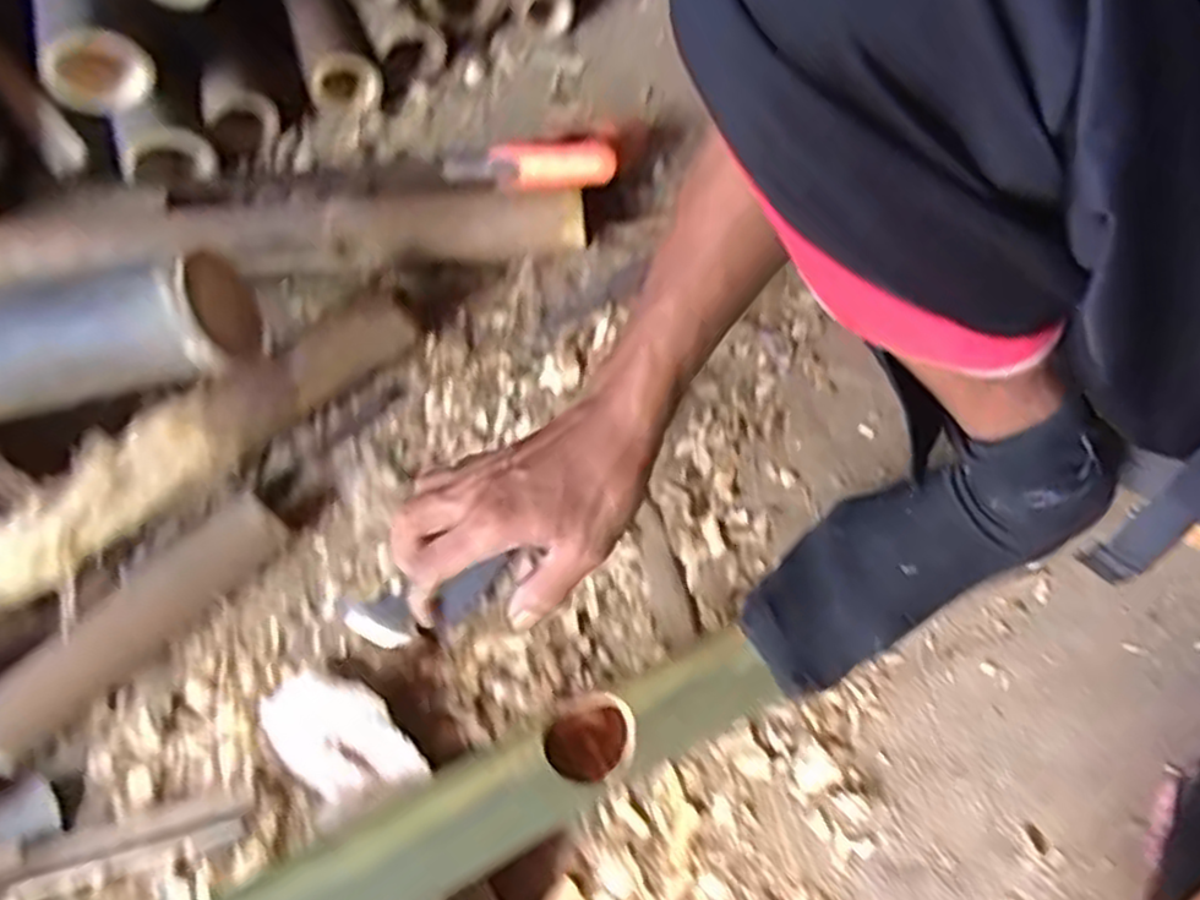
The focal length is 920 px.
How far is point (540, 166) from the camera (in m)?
0.723
